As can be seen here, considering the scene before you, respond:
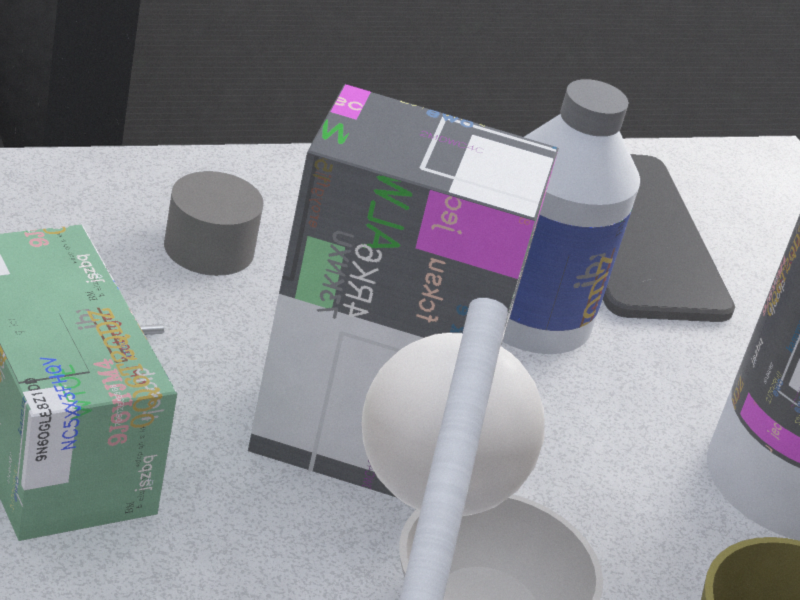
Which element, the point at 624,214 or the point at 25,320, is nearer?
the point at 25,320

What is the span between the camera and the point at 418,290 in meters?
0.779

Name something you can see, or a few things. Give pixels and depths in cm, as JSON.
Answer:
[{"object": "box", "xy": [387, 264], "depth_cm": 77.5}, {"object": "cylinder", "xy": [213, 223], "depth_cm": 93.0}]

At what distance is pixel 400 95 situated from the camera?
8.477ft

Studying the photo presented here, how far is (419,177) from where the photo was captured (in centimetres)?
75.4

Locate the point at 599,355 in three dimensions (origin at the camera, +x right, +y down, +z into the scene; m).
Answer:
(0.101, 0.028, 0.959)

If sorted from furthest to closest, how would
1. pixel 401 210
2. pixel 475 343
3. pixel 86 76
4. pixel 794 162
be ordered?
pixel 86 76 → pixel 794 162 → pixel 401 210 → pixel 475 343

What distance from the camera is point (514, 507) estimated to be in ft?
2.677

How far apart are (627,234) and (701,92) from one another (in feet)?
5.807

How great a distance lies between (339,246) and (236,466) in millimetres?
125

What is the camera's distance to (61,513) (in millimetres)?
779

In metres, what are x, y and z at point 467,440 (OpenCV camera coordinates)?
(0.019, 0.040, 0.540)

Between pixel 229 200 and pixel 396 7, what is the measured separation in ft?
6.157

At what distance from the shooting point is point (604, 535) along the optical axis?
85.2 centimetres

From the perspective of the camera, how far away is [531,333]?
944mm

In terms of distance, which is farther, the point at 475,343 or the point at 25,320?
the point at 25,320

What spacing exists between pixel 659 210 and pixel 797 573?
364 millimetres

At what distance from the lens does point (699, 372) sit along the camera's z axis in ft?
3.165
